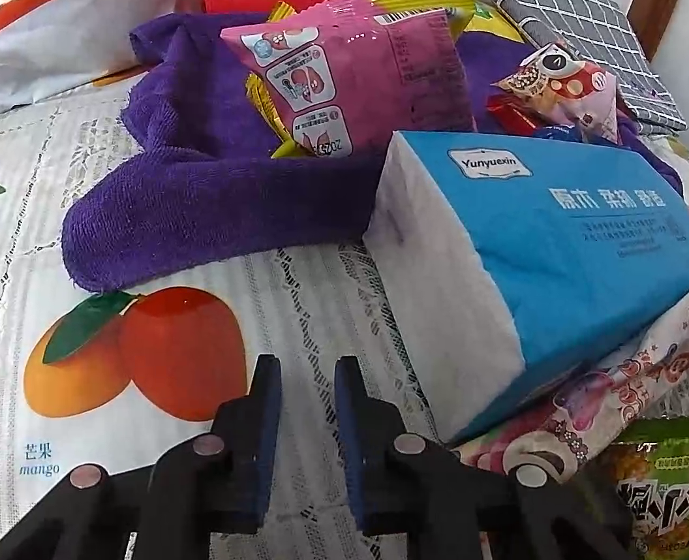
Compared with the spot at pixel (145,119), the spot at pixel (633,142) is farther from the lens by 9.3 centimeters.
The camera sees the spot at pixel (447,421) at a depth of 11.7 centimeters.
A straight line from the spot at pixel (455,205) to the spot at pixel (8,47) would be 28.9 centimeters long.
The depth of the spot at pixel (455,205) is 10.4 centimeters.
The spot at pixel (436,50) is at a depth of 12.3 centimeters.
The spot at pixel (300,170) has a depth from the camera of 13.7 centimeters.
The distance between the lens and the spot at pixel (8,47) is 16.1 centimeters.
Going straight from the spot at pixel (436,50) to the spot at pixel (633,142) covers 22.8 centimeters.
